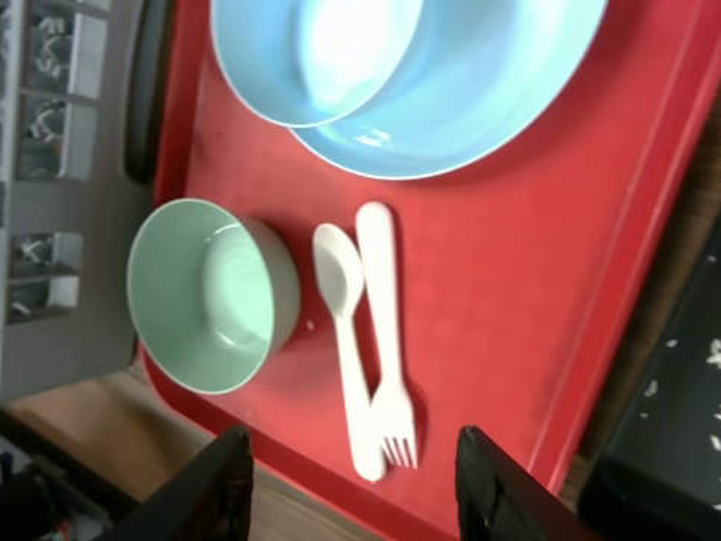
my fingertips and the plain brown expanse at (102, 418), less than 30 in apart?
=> Yep
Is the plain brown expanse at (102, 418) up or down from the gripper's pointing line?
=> down
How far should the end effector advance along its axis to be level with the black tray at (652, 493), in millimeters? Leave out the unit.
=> 97
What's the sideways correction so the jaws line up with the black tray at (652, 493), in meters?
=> 0.145 right
